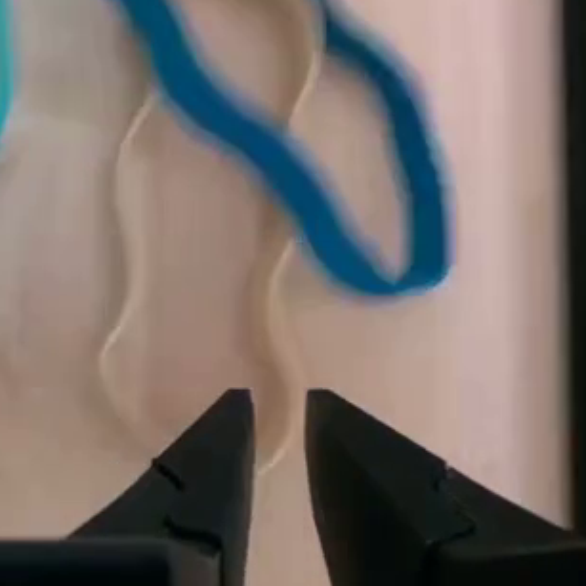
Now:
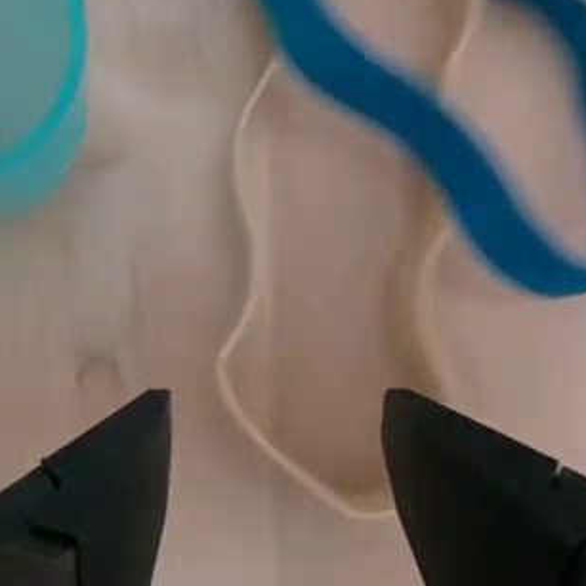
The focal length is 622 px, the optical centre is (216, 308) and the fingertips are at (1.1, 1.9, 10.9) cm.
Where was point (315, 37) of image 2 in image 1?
[189, 74]
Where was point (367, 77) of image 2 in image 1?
[232, 113]
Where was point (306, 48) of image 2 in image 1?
[181, 84]
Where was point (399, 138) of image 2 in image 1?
[256, 165]
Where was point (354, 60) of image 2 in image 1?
[222, 98]
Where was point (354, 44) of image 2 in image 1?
[222, 85]
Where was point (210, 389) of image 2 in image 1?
[92, 380]
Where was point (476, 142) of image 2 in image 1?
[316, 171]
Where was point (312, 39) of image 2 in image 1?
[186, 76]
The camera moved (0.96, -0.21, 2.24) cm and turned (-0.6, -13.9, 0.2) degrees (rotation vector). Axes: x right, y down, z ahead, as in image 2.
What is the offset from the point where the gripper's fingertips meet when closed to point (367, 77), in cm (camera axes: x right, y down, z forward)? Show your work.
In image 1: (232, 113)
Lens distortion: small, but the parallax is too slight for a reliable depth
Depth by eye ≈ 13.5 cm
Right of the camera = (x - centre x) × depth / focal length = (367 - 216) × 13.5 / 622 = 3.3 cm
Down from the camera = (y - centre y) × depth / focal length = (77 - 308) × 13.5 / 622 = -5.0 cm
Offset = (right, down, depth) - fingertips = (3.3, -5.0, 13.5) - (1.1, 1.9, 10.9) = (2.2, -6.9, 2.6) cm
Between the fingers? no
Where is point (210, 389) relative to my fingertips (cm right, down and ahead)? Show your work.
In image 1: (92, 380)
Lens distortion: small
Corrected for the turn = (92, 380) rotated by (0.6, 13.9, -0.2) degrees = (245, 372)
Parallax in x = 245 - 210 = 35 px
Pixels from centre = 245 - 216 = 29 px
Depth = (focal length × move right - pixels from centre × move ahead) / parallax = (622 × 0.96 - 29 × 2.24) / 35 = (597.12 - 64.96) / 35 = 532.16 / 35 = 15.2 cm
Right of the camera = (x - centre x) × depth / focal length = (210 - 216) × 15.2 / 622 = -0.1 cm
Down from the camera = (y - centre y) × depth / focal length = (389 - 308) × 15.2 / 622 = 2.0 cm
Offset = (right, down, depth) - fingertips = (-0.1, 2.0, 15.2) - (1.1, 1.9, 10.9) = (-1.2, 0.1, 4.3) cm
Between the fingers? no
